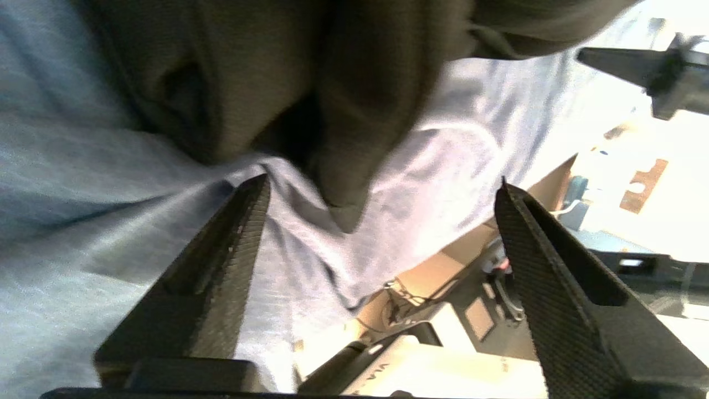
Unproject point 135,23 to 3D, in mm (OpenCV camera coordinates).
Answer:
(-61, -51, 100)

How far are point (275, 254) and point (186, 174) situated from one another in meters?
0.08

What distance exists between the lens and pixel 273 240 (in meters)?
0.19

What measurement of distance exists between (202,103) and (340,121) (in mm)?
49

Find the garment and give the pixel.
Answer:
(343, 139)

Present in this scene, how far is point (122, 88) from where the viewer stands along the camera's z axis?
11.4 centimetres

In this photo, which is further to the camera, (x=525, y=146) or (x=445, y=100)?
(x=525, y=146)

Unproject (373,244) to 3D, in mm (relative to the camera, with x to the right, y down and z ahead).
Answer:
(13, 28, 249)

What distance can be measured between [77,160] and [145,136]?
2.1 cm

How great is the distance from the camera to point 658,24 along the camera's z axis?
0.71 metres

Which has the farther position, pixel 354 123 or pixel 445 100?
pixel 445 100

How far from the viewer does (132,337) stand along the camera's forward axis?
6.6cm

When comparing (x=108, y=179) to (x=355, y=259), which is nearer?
(x=108, y=179)

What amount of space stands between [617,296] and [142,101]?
0.14 metres

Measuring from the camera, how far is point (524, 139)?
38.8 centimetres

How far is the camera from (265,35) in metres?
0.10

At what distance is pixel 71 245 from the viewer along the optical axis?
0.11m

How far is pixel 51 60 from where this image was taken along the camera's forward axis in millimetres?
98
